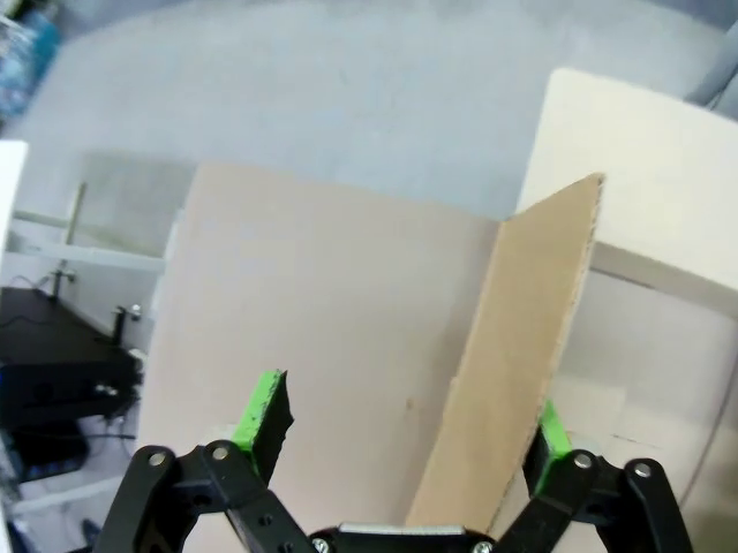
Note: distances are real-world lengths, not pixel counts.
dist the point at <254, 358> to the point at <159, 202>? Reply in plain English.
approx 141.7 cm
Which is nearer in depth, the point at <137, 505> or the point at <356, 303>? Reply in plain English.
The point at <137, 505> is the nearer one.
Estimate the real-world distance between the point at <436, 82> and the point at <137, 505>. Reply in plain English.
133.3 cm or so.
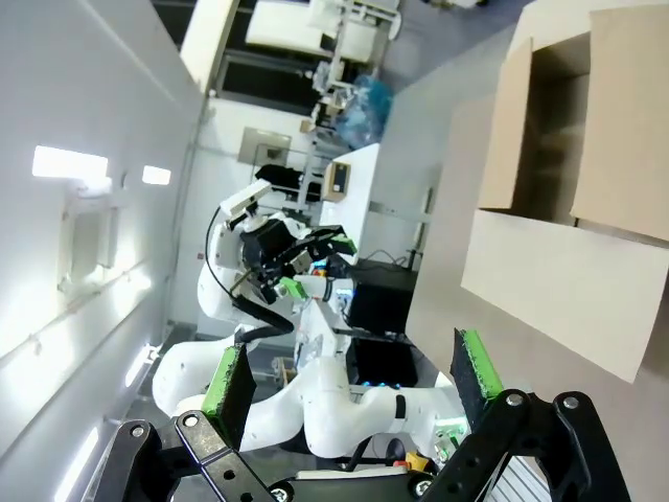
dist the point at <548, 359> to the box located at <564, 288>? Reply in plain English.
approx 17.7 cm
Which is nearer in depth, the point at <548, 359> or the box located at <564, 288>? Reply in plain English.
The box located at <564, 288> is the nearer one.
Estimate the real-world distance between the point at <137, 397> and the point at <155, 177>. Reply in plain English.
218.5 cm or so.
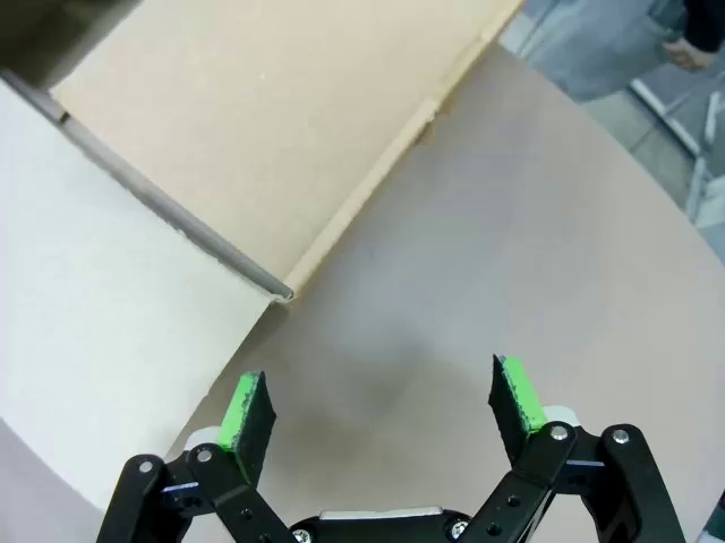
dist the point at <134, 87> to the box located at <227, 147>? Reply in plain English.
approx 4.3 cm
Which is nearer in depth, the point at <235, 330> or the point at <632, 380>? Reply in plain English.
The point at <235, 330> is the nearer one.
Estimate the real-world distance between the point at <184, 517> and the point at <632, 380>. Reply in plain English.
31.6 cm or so.
